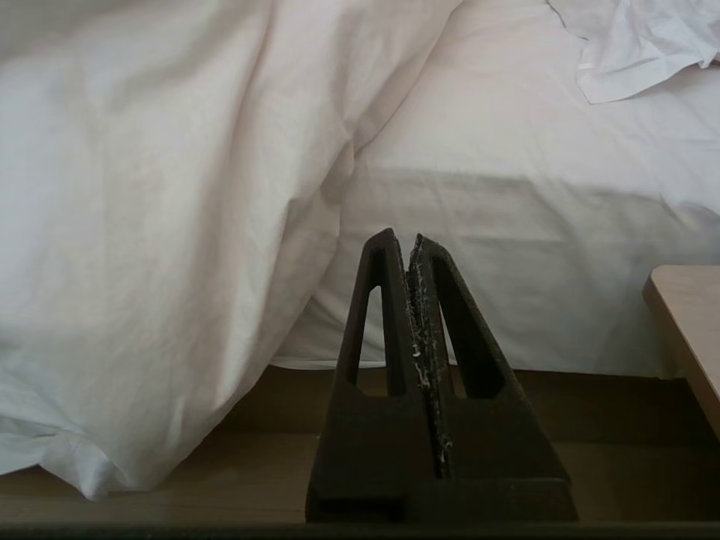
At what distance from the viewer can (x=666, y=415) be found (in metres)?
0.671

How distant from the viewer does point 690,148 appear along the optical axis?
377 millimetres

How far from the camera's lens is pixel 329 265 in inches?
16.60

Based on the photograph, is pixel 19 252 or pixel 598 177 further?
pixel 598 177

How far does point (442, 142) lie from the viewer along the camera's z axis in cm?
38.9

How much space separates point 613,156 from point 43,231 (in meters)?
0.404

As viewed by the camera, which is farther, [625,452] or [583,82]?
[625,452]

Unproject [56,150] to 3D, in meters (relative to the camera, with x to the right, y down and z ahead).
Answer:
(-0.189, -0.074, 0.303)

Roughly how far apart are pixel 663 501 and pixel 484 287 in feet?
1.749

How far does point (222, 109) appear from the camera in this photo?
0.336 meters

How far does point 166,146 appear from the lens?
32.0cm

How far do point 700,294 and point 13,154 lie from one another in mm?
465

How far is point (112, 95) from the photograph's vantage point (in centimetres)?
31.9

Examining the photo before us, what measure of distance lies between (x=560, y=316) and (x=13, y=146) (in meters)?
0.432

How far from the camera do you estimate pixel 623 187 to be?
0.367m

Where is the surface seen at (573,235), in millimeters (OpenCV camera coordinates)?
(173, -28, 386)

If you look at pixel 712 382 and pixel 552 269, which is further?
pixel 552 269

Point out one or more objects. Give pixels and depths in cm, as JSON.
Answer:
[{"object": "side table", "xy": [715, 359], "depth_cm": 29.8}]
